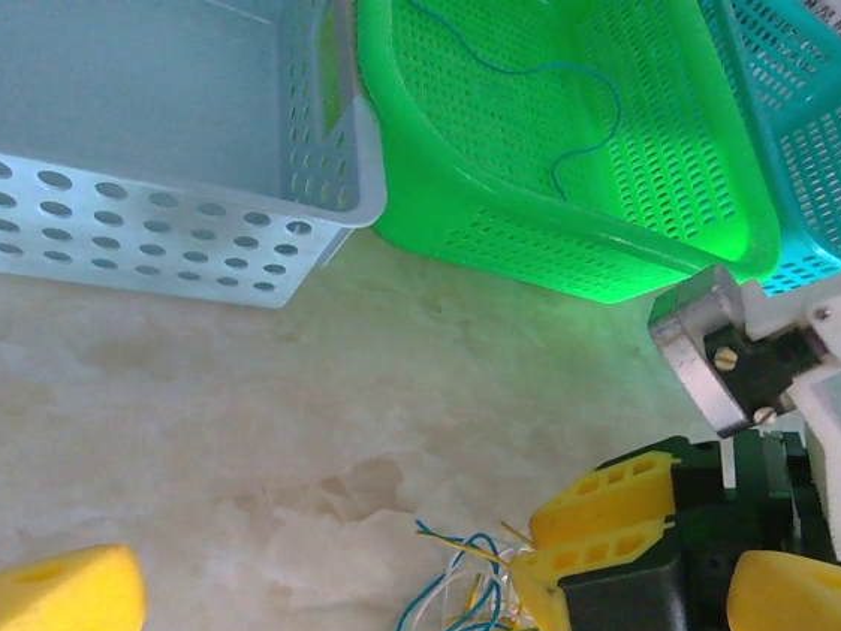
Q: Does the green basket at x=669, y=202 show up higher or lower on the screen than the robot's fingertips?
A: higher
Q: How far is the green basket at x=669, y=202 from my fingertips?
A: 36.6 centimeters
